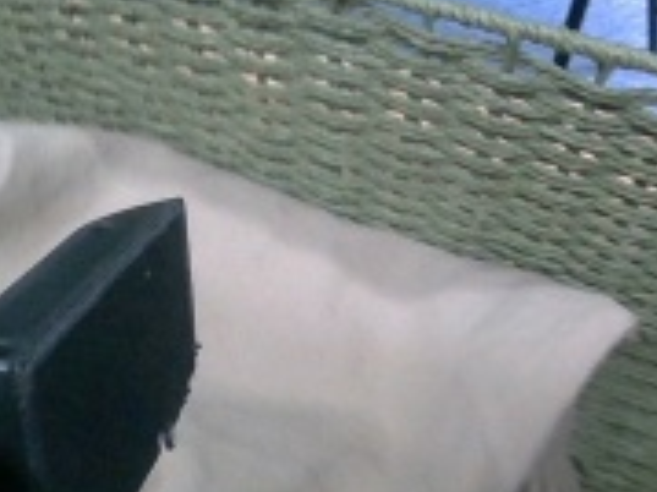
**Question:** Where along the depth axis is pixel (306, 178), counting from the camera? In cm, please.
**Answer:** 30.2 centimetres

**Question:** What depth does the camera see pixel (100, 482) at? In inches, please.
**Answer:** 2.9 inches

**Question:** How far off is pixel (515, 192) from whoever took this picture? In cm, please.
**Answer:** 26.1 centimetres

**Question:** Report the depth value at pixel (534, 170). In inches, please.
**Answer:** 9.8 inches

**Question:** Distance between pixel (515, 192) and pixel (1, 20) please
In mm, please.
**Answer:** 206 millimetres

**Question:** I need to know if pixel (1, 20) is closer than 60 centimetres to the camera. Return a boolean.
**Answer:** true

